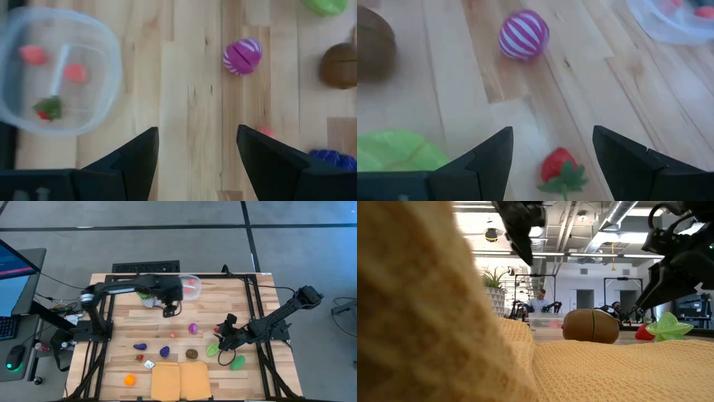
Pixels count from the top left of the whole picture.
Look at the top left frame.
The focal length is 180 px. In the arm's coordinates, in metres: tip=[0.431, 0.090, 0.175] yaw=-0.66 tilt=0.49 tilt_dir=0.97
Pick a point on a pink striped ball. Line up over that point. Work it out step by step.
Pink striped ball: pixel (242, 56)
Spot straight below the gripper: (191, 130)
Error right in the picture ≈ 0.070 m
Error up in the picture ≈ 0.100 m
Picture right, in the arm's axes = (cos(yaw), sin(yaw)) = (cos(-0.66), sin(-0.66)) = (0.790, -0.613)
Picture up, in the arm's axes = (-sin(yaw), cos(yaw)) = (0.613, 0.790)
Move = error right × picture right + error up × picture up = 0.070 × (0.790, -0.613) + 0.100 × (0.613, 0.790) = (0.117, 0.036) m
Goal = tip + move = (0.431, 0.090) + (0.117, 0.036) = (0.548, 0.126) m
Length of the move = √(0.117² + 0.036²) = 0.122 m
Lined up before the move (within 0.02 m)? 0.122 ≥ 0.02, so no
